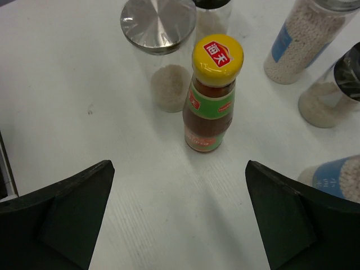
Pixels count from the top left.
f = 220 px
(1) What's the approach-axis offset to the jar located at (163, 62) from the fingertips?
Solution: 10.4cm
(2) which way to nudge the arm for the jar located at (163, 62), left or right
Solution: Left
